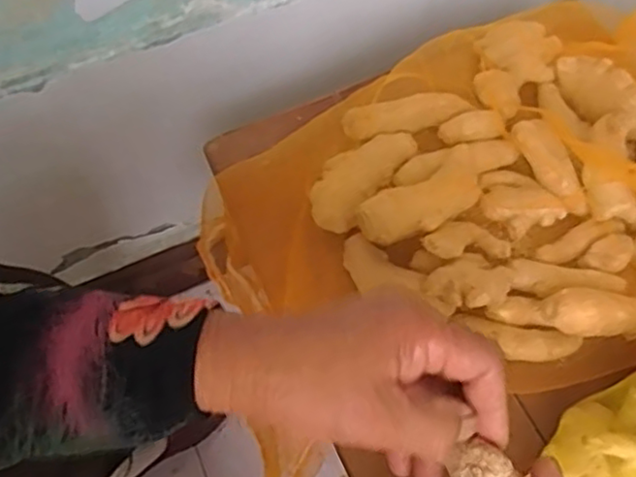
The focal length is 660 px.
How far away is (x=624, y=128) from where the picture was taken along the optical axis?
1.451 feet

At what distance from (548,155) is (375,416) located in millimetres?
260

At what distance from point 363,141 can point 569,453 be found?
25.1 centimetres

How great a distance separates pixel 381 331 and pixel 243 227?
22.4 cm

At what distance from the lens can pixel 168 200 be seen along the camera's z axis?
711 mm

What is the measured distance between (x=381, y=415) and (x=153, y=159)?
1.528 feet

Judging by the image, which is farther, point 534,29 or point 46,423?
point 534,29

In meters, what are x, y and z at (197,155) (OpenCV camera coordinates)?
(-0.125, -0.086, 0.680)

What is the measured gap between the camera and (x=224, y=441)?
0.790 meters

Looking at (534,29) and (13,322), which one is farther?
(534,29)

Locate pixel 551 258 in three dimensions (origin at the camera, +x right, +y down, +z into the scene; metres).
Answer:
(0.157, 0.013, 0.441)

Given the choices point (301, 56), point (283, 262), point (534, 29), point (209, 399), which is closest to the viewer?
point (209, 399)

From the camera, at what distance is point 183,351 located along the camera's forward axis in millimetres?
270

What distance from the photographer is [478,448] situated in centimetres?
27.7

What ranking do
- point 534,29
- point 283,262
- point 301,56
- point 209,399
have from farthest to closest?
point 301,56, point 534,29, point 283,262, point 209,399

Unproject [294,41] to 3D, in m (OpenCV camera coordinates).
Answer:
(-0.022, -0.182, 0.601)

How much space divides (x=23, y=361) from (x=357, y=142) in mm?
286

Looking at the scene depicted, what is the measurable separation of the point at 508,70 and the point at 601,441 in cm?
28.3

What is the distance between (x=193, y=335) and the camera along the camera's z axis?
0.273 metres

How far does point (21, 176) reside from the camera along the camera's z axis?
1.959 ft

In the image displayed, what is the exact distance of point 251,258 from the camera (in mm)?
465

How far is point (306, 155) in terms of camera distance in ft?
1.590

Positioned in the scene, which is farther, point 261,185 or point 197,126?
point 197,126
